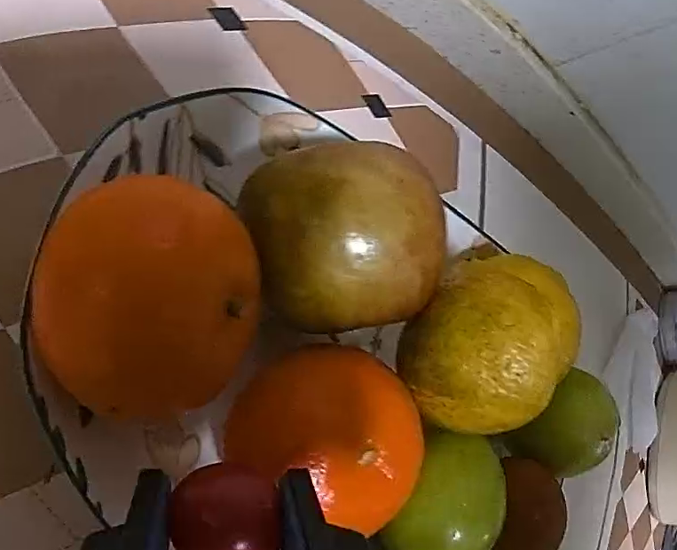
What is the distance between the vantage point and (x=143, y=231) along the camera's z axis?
0.111m

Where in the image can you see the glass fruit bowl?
[105,163]

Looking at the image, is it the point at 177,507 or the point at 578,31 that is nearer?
the point at 177,507

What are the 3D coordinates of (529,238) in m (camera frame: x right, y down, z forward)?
(0.121, -0.025, 0.331)

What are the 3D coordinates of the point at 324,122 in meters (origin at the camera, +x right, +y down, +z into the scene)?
(-0.004, -0.056, 0.196)

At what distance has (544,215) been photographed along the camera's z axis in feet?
1.149

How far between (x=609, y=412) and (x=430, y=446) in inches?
4.27

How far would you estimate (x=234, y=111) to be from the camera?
177mm

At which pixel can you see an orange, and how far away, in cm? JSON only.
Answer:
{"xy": [327, 437], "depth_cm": 14.1}

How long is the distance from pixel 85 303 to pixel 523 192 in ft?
0.965

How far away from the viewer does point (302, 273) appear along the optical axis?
15.1cm

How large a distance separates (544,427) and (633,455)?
27.4cm

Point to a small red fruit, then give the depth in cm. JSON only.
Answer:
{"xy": [223, 519], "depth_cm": 10.1}

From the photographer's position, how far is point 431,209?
162 mm

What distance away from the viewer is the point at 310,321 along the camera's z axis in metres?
0.159

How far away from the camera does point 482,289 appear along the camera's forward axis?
0.164 m

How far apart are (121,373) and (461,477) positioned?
12.1 cm

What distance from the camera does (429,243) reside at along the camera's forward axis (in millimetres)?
161

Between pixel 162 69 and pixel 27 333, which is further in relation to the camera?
pixel 162 69
